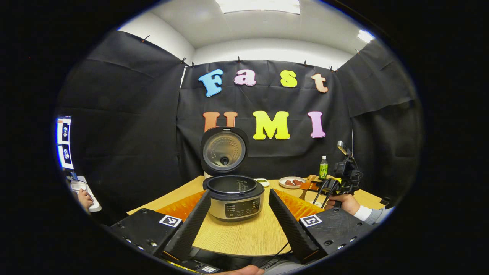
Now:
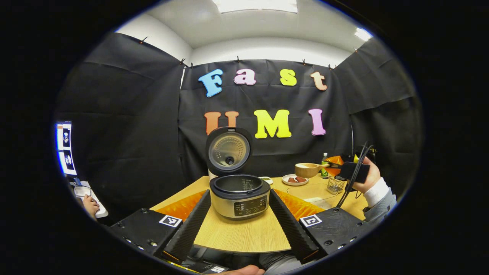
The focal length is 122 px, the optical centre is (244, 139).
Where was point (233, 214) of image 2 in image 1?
[224, 216]
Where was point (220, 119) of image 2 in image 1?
[218, 119]
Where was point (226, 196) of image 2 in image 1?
[218, 197]
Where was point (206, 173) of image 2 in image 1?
[202, 173]
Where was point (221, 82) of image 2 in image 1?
[220, 82]
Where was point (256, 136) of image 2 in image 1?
[254, 137]
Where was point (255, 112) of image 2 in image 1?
[254, 113]
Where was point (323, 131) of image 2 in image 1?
[322, 134]
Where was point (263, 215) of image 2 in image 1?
[256, 217]
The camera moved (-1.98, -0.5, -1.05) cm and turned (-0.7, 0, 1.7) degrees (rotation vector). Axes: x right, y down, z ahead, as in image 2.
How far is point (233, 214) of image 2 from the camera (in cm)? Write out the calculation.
In image 1: (224, 216)
Lens distortion: too large to triangulate
Depth: about 34.7 cm
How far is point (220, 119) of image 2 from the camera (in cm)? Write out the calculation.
In image 1: (218, 119)
Lens distortion: small
With the camera's turn undone = (218, 119) rotated by (0.7, 0, -1.7) degrees = (217, 118)
Parallax in x = 217 - 220 = -3 px, too small to triangulate
Depth: about 110.6 cm
